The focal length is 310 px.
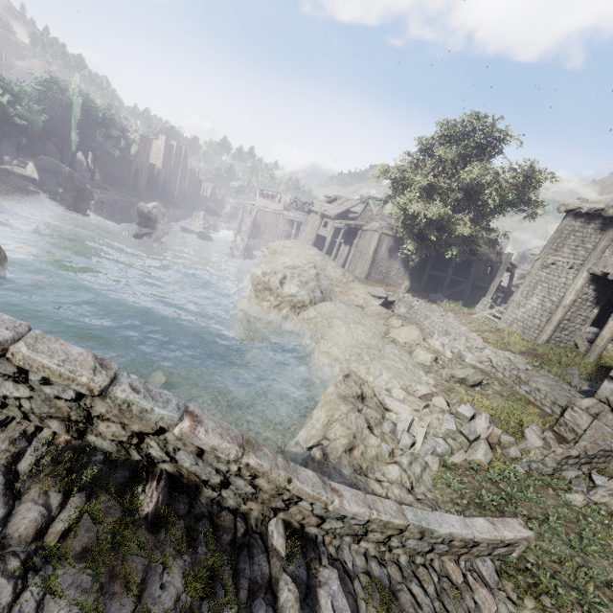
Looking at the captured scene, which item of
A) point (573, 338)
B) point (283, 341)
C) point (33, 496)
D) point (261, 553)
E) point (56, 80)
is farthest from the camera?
point (56, 80)

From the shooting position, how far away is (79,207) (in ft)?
108

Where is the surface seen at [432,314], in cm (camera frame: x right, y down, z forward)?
(686, 44, 1669)

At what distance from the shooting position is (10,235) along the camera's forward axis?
17.9m

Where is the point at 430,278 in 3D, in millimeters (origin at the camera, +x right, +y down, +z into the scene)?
(12937, -2947, 31969)

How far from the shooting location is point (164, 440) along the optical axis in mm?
2895

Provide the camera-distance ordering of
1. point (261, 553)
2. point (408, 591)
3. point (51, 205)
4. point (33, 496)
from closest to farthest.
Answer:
1. point (33, 496)
2. point (261, 553)
3. point (408, 591)
4. point (51, 205)

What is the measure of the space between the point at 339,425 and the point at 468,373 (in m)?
5.82

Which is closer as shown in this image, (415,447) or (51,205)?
(415,447)

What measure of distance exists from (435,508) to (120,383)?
6668 millimetres

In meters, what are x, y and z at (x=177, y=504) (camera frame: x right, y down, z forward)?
(-1.22, 1.88, 2.91)

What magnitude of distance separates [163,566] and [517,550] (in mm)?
6068

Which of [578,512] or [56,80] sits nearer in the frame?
[578,512]

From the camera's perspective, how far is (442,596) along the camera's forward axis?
4363 mm

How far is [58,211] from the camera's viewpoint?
27281 millimetres

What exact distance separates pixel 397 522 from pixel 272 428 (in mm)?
5113

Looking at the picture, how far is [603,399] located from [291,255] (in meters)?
23.1

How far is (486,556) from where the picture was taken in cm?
521

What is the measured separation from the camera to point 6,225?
18.8 meters

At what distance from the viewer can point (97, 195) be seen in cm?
4306

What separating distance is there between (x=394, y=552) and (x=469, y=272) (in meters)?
30.3

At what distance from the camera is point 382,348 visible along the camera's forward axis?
40.2ft

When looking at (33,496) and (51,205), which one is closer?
(33,496)
